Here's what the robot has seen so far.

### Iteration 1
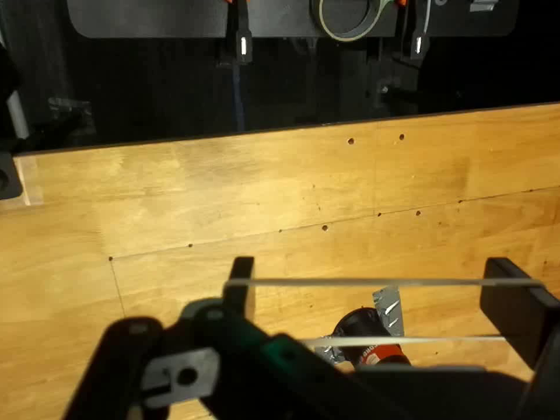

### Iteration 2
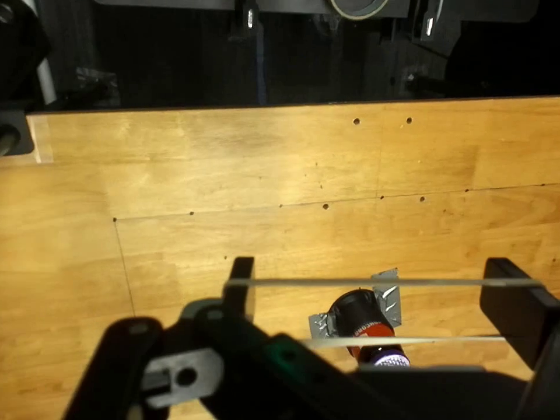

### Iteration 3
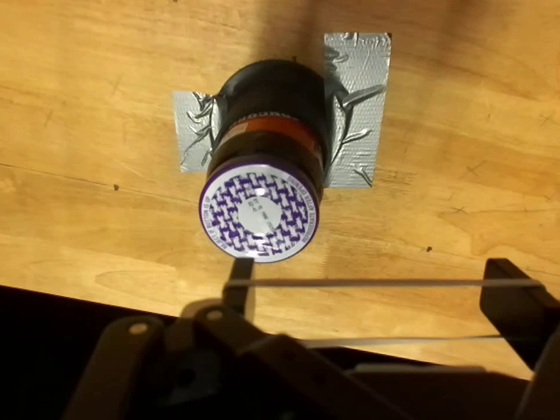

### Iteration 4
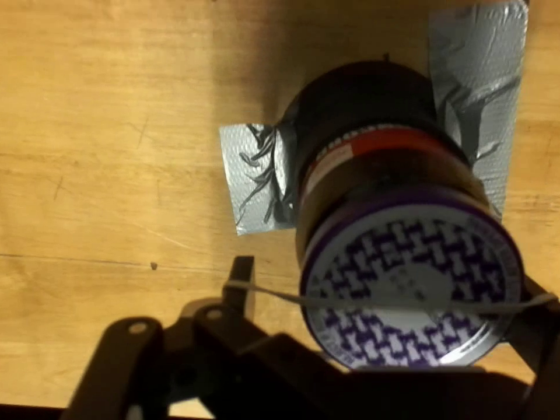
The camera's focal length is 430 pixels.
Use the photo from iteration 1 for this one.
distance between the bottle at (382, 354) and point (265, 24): 489 millimeters.
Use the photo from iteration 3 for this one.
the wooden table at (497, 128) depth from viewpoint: 333 millimeters.
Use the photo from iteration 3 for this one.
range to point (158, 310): 455 millimeters.
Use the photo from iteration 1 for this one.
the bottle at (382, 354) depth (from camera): 637 millimeters.
